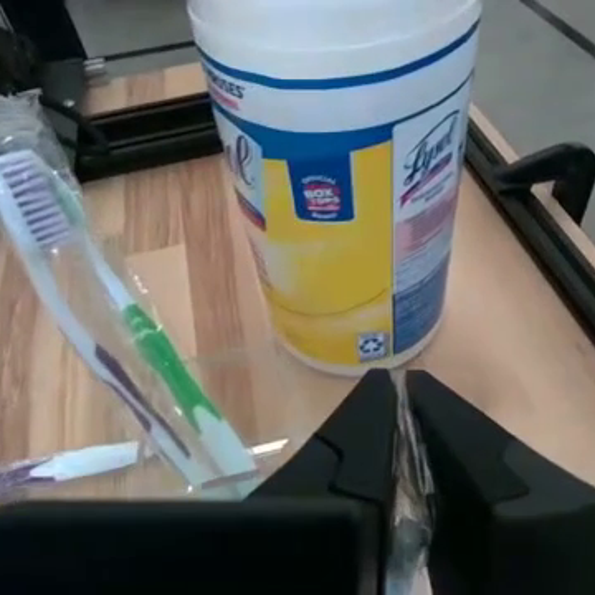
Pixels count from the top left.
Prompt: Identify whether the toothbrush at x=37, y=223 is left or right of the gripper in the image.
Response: left

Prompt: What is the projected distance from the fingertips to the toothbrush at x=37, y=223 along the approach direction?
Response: 2.2 inches

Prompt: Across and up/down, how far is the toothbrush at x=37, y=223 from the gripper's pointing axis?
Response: 3.9 inches to the left, 0.9 inches up

